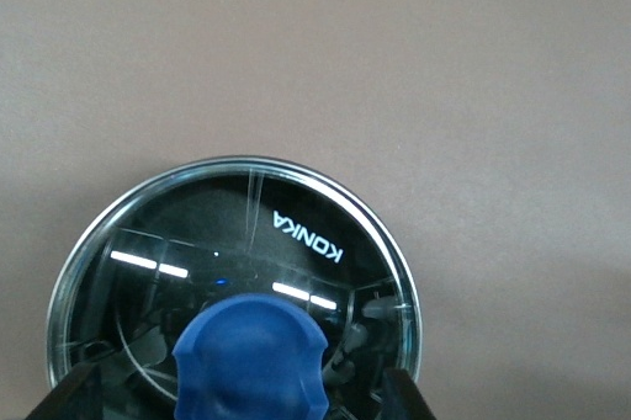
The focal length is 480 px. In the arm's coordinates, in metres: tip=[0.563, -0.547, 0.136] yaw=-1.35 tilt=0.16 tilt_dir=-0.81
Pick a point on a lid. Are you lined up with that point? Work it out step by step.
Lid: pixel (245, 376)
Where the gripper would land: (240, 385)
Gap right in the picture ~ 0.002 m
Gap up in the picture ~ 0.004 m
Picture right, in the arm's axes = (cos(yaw), sin(yaw)) = (cos(-1.35), sin(-1.35)) = (0.219, -0.976)
Picture up, in the arm's axes = (-sin(yaw), cos(yaw)) = (0.976, 0.219)
Move = gap right * picture right + gap up * picture up = 0.002 * (0.219, -0.976) + 0.004 * (0.976, 0.219) = (0.004, -0.001) m
New position = tip + move = (0.563, -0.547) + (0.004, -0.001) = (0.567, -0.548) m
Length of the move = sqrt(0.004**2 + (-0.001)**2) = 0.004 m
Lined up (within 0.02 m)? 0.004 < 0.02, so yes
